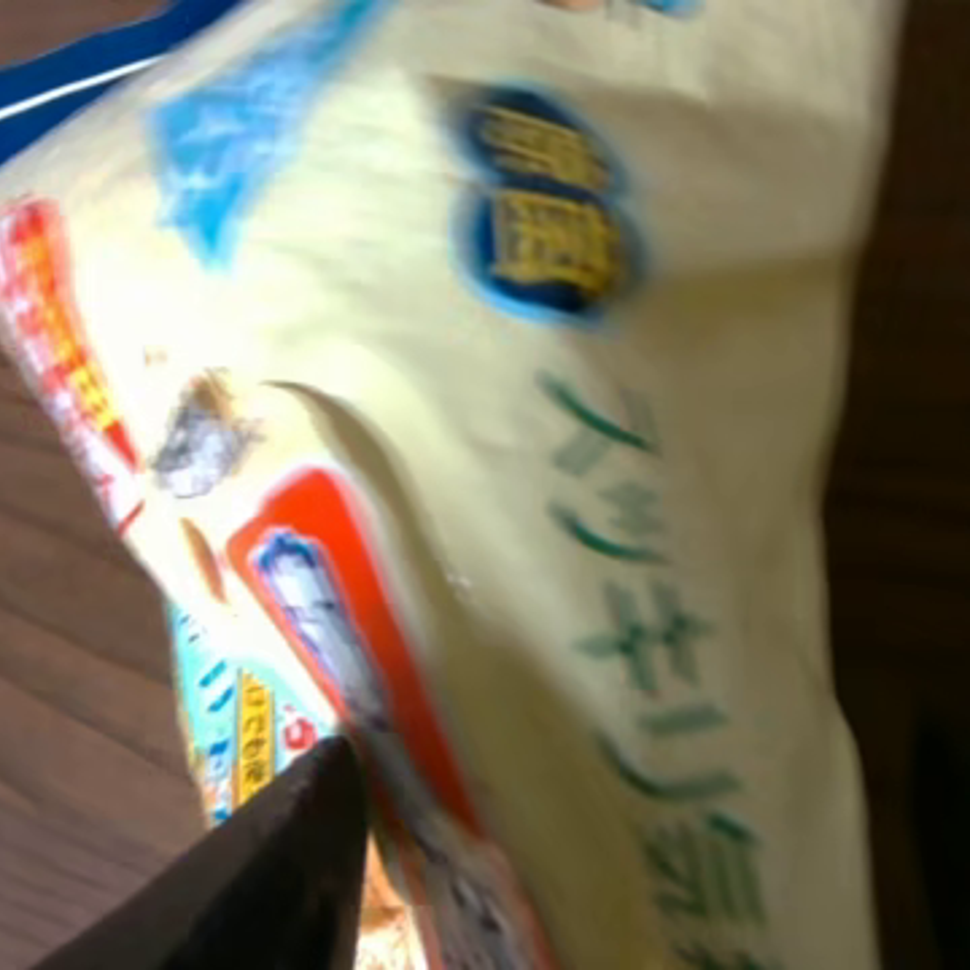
> Need to know: does aligning with the snack bag at (408, 268) require a leftward move of the jaws?
Yes
> In the camera on the hand, the snack bag at (408, 268) is how much up or down from the gripper center line?
Offset is 0.055 m up.
> Please estimate how far the snack bag at (408, 268) lies ahead of the gripper tips along its pointing axis.
0.010 m.
